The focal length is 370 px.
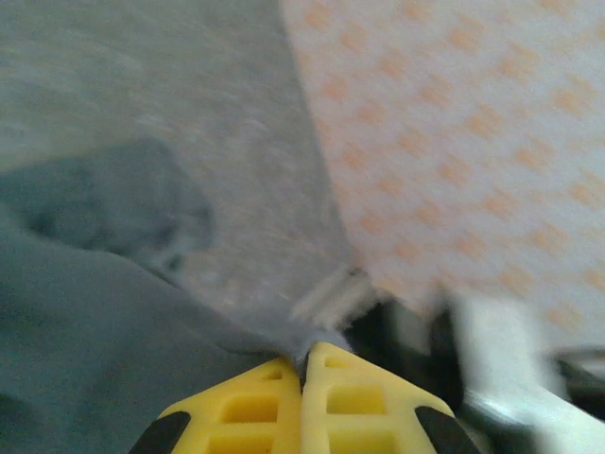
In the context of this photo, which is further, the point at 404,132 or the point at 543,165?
the point at 404,132

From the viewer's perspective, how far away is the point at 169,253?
1.454 ft

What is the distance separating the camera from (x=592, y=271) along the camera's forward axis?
587mm

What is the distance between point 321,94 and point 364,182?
0.655ft

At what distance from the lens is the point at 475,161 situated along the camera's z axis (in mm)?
635

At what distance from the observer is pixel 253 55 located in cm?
61.1

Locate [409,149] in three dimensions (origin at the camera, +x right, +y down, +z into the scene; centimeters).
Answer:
(20.9, -14.6, 69.2)

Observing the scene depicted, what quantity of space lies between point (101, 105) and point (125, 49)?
0.08 metres

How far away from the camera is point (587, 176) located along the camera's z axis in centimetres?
55.3

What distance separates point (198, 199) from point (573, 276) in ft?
1.99

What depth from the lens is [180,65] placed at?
49.3 centimetres

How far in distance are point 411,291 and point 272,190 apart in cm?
38.2

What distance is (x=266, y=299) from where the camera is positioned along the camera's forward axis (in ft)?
1.86

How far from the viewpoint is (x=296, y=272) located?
0.63 meters

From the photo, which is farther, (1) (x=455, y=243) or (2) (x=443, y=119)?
(1) (x=455, y=243)

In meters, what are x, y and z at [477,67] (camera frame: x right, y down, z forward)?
(0.288, -0.256, 0.589)

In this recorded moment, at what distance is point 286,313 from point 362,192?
1.028ft

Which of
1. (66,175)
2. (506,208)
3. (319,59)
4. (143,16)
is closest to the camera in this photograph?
(66,175)

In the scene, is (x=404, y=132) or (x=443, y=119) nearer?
(x=443, y=119)

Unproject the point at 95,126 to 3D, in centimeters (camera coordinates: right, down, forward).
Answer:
(-21.8, -10.9, 39.7)

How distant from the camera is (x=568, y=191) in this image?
0.57m

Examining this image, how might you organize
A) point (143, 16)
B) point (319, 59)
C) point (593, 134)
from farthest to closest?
point (319, 59)
point (593, 134)
point (143, 16)
